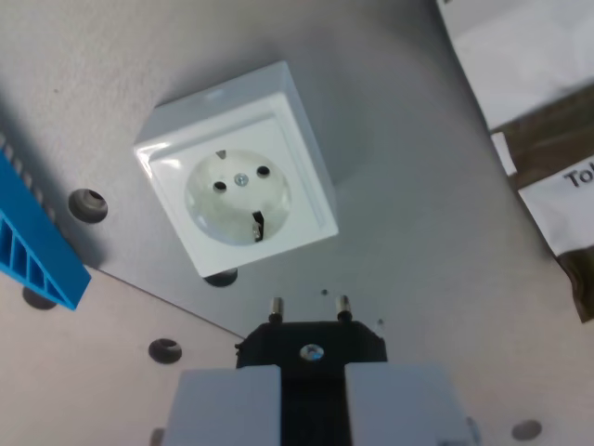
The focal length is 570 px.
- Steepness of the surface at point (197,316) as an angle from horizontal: 0°
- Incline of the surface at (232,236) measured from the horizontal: 66°
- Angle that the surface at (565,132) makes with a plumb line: 86°
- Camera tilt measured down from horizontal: 63°
